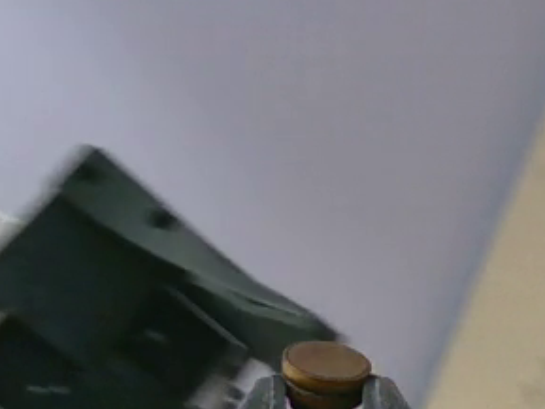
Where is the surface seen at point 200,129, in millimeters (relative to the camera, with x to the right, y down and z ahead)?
(-60, -63, 728)

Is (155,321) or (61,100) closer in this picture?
(155,321)

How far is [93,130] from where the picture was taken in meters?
0.720

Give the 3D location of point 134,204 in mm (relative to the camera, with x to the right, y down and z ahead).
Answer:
(-45, 1, 279)

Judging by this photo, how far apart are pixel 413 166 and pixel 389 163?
2.3cm

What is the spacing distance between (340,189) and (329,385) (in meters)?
0.612

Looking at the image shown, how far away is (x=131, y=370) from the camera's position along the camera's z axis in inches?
10.89

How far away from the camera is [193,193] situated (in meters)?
0.735

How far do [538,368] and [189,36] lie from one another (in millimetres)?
394

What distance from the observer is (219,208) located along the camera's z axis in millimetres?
738

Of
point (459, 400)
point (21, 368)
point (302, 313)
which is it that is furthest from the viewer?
point (459, 400)

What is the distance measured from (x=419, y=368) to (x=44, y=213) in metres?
0.564

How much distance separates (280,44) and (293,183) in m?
0.120

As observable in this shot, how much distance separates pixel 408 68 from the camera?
738 mm

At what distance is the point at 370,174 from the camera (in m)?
0.747

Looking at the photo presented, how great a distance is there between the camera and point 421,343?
2.540 feet

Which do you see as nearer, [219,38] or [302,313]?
[302,313]

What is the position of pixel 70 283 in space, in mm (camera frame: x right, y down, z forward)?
(-67, 27, 278)

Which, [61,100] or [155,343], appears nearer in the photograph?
[155,343]

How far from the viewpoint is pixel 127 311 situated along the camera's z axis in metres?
0.277

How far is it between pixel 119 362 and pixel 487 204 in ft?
1.801

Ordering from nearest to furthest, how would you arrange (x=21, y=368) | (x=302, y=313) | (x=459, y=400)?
1. (x=302, y=313)
2. (x=21, y=368)
3. (x=459, y=400)

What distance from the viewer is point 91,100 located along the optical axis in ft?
2.350
